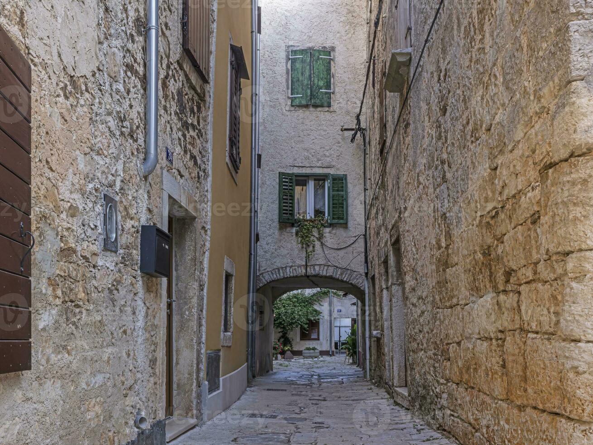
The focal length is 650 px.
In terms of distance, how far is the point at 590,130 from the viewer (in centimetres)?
257

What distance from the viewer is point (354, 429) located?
235 inches

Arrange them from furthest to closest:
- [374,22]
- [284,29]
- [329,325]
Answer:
[329,325], [284,29], [374,22]

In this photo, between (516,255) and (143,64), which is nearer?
(516,255)

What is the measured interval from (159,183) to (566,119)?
10.0ft

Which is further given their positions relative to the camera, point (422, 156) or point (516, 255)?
point (422, 156)

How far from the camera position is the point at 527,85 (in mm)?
3072

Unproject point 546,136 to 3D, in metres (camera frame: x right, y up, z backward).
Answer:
(1.08, 0.37, -2.85)

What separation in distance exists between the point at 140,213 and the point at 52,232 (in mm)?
1456

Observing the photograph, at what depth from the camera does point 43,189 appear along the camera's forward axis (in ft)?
9.38

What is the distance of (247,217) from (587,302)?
846 centimetres

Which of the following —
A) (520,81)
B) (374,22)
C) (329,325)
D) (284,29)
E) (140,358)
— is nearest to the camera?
(520,81)

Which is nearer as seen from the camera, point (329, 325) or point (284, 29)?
point (284, 29)

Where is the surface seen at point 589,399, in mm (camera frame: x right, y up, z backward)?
(1122, -677, -2520)

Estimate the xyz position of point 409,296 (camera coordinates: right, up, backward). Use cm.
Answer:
(121, -80, -706)

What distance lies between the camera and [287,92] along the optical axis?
13624mm

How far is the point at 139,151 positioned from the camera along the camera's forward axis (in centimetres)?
436

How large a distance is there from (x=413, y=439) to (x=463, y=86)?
9.01 feet

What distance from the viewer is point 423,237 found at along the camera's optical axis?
6035 millimetres

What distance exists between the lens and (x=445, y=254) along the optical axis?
5.03 metres

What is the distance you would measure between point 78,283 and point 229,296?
18.6 ft

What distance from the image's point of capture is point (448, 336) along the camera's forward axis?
4996 mm

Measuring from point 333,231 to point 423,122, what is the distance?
728 centimetres
